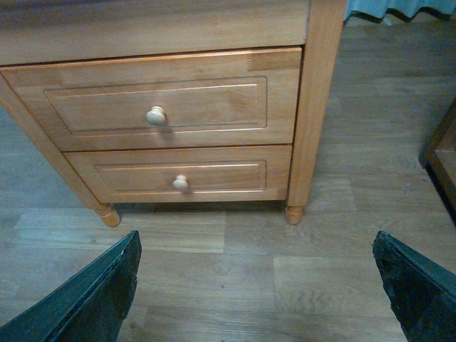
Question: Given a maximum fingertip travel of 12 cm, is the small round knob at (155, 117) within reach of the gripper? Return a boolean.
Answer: False

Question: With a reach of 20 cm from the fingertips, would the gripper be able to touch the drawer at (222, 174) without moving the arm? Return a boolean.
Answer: False

